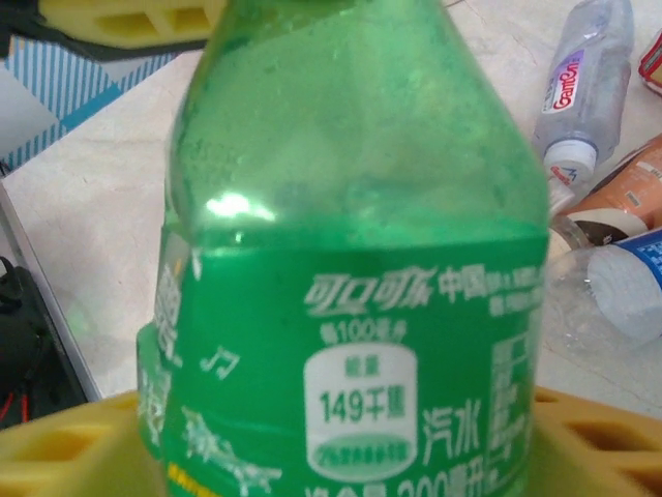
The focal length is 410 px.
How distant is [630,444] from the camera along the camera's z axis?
6.8 cm

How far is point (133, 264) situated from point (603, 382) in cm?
36.8

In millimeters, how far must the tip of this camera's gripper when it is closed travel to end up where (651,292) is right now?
202

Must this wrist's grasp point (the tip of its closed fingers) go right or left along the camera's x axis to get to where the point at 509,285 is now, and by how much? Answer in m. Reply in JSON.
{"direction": "right", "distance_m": 0.022}

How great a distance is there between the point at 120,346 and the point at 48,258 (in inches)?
5.65

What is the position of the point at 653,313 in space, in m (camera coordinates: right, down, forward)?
(0.168, 0.033, 0.207)

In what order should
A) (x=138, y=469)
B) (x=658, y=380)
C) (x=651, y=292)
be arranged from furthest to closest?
(x=658, y=380), (x=651, y=292), (x=138, y=469)

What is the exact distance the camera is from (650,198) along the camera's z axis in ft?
0.796

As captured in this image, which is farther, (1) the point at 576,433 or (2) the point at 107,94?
(2) the point at 107,94

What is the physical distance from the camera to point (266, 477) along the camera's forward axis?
0.050m

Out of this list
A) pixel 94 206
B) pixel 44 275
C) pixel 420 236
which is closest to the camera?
pixel 420 236

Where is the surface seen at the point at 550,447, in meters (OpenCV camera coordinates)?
(0.036, 0.032, 0.065)

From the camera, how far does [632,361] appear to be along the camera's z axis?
0.242m

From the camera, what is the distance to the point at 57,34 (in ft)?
0.251

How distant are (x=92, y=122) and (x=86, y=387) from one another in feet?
1.089

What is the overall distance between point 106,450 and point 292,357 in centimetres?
3.8

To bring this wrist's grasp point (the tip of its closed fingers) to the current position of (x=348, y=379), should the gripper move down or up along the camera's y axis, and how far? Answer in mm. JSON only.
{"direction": "up", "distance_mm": 20}

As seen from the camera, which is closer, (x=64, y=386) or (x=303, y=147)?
(x=303, y=147)

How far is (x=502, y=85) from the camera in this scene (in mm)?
374

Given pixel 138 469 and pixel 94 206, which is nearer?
pixel 138 469

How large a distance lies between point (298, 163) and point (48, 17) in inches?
2.33

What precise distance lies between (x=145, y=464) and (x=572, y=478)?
7.2cm

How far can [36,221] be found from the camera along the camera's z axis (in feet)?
1.396

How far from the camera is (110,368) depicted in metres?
0.319

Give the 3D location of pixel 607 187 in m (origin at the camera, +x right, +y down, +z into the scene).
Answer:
(0.180, -0.039, 0.257)

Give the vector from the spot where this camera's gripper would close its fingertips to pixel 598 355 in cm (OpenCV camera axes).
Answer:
(16.6, 3.0, 15.4)

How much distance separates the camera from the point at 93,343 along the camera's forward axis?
13.15 inches
